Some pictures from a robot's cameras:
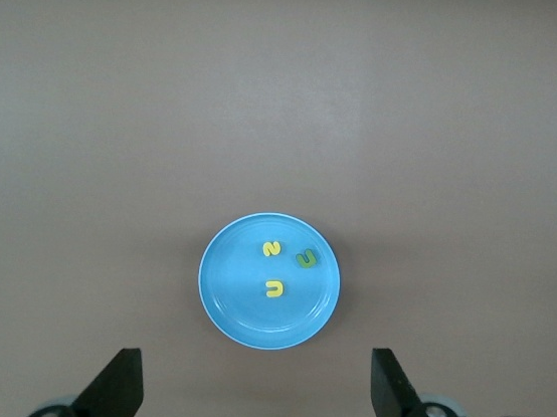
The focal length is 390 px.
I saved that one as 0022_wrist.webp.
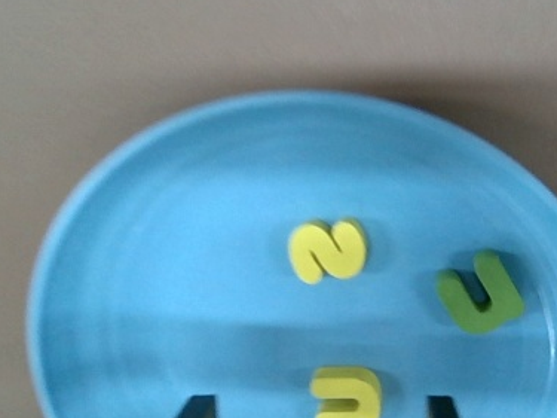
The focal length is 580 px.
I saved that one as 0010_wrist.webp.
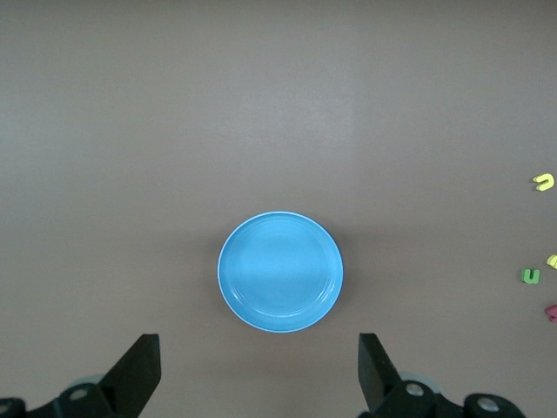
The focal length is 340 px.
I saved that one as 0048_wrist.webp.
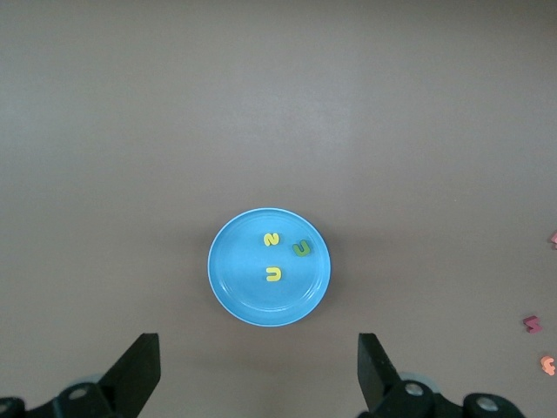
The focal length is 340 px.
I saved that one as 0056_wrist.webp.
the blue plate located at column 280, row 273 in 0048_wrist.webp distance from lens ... 55.1 centimetres
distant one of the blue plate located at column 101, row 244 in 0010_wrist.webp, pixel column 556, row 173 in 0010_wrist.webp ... The blue plate located at column 101, row 244 in 0010_wrist.webp
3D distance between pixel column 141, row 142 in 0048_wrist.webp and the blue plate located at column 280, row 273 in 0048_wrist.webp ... 30.6 centimetres
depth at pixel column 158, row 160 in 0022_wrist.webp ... 55.4 centimetres
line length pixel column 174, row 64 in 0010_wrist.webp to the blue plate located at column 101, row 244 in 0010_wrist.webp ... 6.4 centimetres
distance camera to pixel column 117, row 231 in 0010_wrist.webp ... 19.9 centimetres
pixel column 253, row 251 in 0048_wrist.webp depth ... 54.7 centimetres
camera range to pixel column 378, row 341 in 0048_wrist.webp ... 14.3 centimetres
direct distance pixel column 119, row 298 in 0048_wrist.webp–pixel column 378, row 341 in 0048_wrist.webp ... 54.1 centimetres
